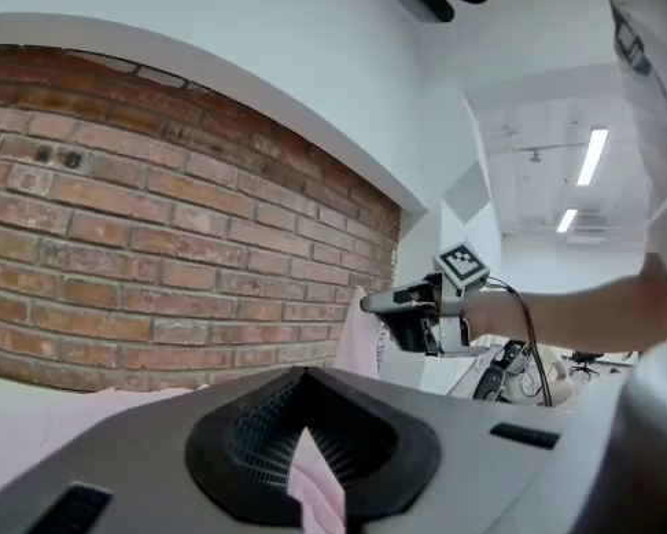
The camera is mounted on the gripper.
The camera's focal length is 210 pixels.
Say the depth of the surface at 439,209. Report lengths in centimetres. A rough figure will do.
81cm
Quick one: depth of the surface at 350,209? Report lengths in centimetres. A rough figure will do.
69cm
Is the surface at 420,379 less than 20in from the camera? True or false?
false
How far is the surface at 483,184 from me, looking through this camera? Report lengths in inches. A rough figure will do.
33in
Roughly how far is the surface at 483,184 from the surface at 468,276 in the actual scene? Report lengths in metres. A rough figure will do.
0.87m
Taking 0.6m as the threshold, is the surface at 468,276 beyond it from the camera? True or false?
false
